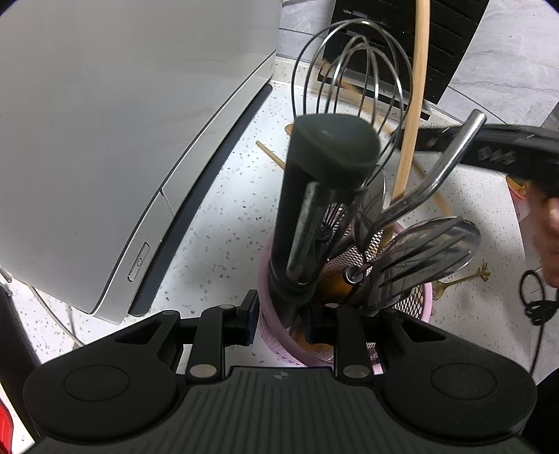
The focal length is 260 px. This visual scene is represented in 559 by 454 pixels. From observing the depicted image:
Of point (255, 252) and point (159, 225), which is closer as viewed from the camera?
point (159, 225)

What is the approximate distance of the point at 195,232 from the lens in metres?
0.228

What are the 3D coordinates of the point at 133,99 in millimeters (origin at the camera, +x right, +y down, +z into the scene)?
(-74, -69, 104)

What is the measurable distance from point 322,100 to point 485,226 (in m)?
0.300

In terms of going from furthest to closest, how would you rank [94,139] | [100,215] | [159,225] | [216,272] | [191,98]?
1. [216,272]
2. [159,225]
3. [191,98]
4. [100,215]
5. [94,139]

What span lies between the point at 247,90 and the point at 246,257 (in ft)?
0.628

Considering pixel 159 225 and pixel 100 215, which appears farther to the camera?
pixel 159 225

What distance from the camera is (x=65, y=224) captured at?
0.087 meters

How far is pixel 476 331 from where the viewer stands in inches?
8.05

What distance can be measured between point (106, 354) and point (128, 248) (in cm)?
10.1

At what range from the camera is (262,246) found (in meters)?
0.229

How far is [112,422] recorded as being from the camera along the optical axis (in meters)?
0.038

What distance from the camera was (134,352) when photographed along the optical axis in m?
0.065

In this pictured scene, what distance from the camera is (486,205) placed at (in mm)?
293

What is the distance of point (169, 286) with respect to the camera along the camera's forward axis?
0.662 ft

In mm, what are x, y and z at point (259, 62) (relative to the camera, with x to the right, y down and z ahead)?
(-24, -207, 262)

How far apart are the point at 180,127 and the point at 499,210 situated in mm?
434
